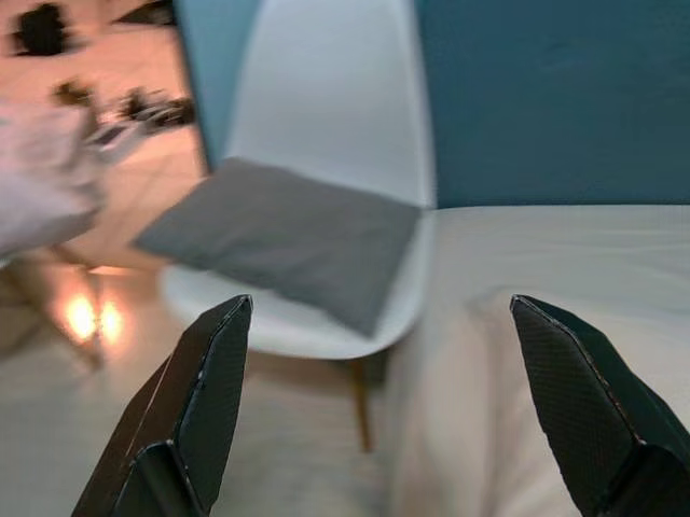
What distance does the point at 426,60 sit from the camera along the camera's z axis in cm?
74.8

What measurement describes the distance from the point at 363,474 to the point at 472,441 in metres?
0.431

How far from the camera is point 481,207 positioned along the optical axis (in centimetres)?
89.9

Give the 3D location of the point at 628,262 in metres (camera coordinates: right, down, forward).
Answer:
(0.509, 0.019, 0.784)

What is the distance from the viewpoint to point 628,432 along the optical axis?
6.9 cm

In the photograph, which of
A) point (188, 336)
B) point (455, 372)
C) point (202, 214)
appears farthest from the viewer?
point (202, 214)

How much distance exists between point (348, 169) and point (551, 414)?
2.518 ft

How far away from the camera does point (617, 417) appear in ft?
0.237

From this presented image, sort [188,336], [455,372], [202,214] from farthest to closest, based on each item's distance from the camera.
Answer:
[202,214] → [455,372] → [188,336]

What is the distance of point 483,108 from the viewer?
78.9cm

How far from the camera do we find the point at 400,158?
804 millimetres

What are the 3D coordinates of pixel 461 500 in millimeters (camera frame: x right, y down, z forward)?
(128, 272, 477)

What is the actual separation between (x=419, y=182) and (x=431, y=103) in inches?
5.61

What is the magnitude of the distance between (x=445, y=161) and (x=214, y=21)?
1.655ft

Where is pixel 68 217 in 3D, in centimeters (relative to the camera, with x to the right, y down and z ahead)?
(-46.9, -5.9, 74.0)

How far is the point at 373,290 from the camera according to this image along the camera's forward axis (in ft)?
2.098

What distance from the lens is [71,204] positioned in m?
0.743

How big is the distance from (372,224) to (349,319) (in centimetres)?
18.9

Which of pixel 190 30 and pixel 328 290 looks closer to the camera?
pixel 328 290

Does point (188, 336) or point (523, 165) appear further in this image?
point (523, 165)

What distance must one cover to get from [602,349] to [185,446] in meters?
0.078

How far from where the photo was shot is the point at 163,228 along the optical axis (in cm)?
72.7

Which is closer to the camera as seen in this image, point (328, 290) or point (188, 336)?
point (188, 336)
